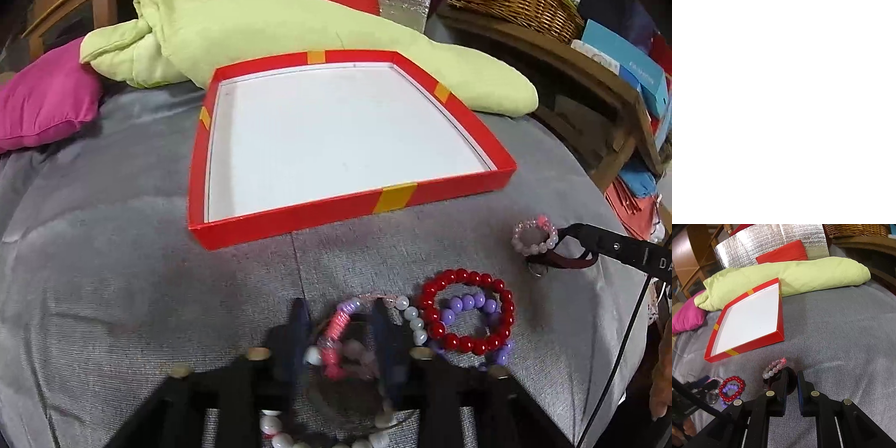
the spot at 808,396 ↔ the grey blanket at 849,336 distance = 16 cm
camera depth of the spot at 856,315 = 21 cm
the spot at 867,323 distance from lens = 18 cm
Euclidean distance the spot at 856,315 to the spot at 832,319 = 6 cm
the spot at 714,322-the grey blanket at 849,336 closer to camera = the grey blanket at 849,336
